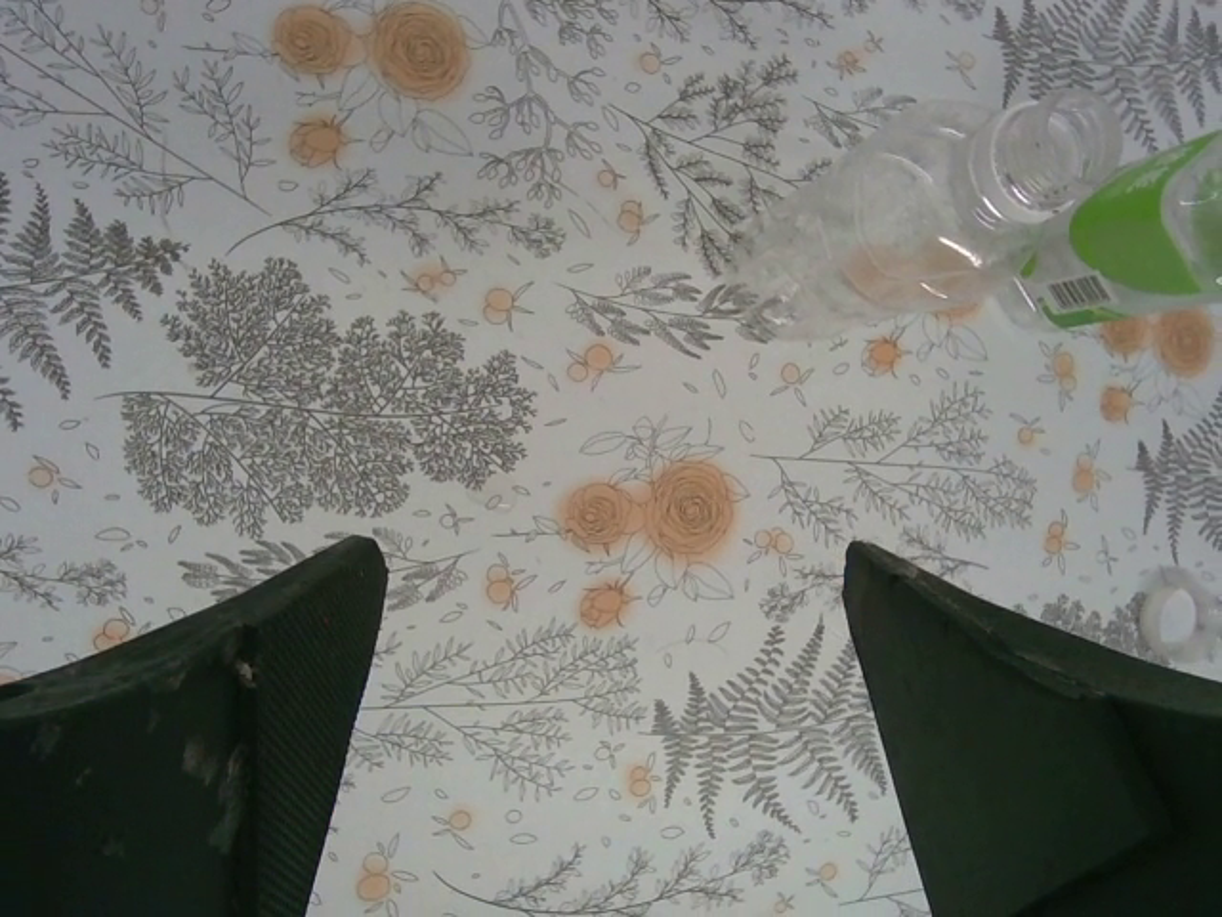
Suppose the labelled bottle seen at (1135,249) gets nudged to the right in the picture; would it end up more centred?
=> No.
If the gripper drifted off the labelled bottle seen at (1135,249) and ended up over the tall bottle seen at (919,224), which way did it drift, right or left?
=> Left.
